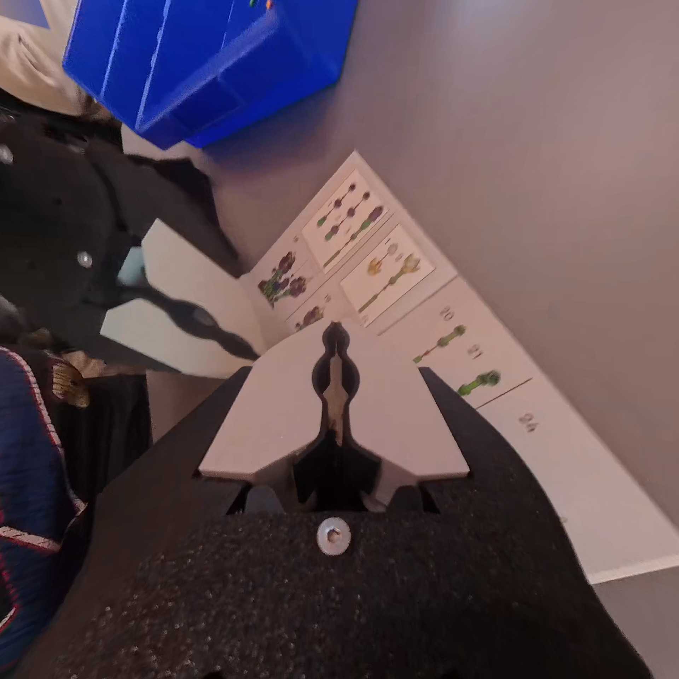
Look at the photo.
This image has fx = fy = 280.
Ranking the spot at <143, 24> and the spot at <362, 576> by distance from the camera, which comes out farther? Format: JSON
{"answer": "spot at <143, 24>"}

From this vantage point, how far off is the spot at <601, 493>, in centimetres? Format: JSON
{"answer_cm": 8.4}

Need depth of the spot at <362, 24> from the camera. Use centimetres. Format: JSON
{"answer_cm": 17.9}

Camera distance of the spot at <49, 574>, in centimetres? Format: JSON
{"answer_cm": 19.4}

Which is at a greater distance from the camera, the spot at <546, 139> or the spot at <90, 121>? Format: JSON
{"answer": "spot at <90, 121>"}

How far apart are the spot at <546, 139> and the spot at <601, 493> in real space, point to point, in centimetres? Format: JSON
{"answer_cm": 12.4}

